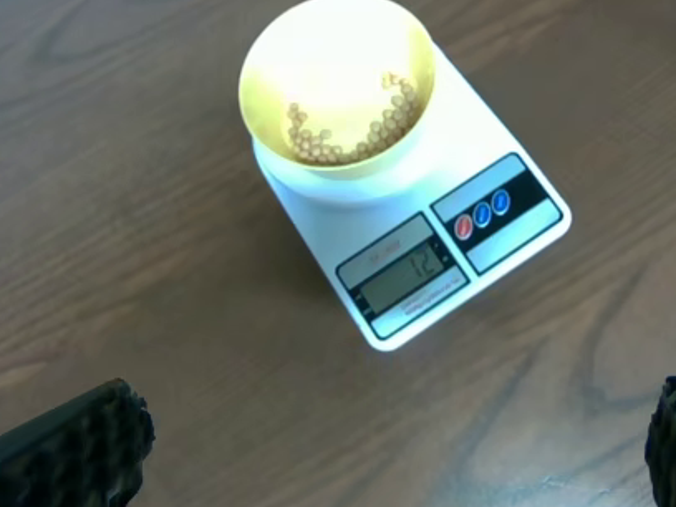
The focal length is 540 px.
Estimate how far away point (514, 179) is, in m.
0.35
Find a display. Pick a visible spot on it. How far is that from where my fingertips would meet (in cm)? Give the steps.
Where the fingertips would meet: pixel (398, 421), depth ≈ 9.5 cm
Display: pixel (416, 269), depth ≈ 33.9 cm
Forward = object depth - fingertip depth = 33.9 - 9.5 = 24.4 cm
Right of the fingertips ≈ 0.9 cm
Down from the fingertips ≈ -1.0 cm
Distance = sqrt(forward^2 + right^2 + down^2) = sqrt(24.4^2 + 0.9^2 + (-1.0)^2) = 24.4 cm
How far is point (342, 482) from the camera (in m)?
0.32
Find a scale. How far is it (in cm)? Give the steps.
Pixel: (420, 231)
Edge pixels: (313, 253), (503, 126)
Size in pixels = sqrt((503 - 313)^2 + (253 - 126)^2) = 229 px
Real size ≈ 15.0 cm
Distance from the camera = focal length * real size / size in pixels = 540 * 15.0 / 229 = 35.4 cm
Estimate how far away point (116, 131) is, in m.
0.42
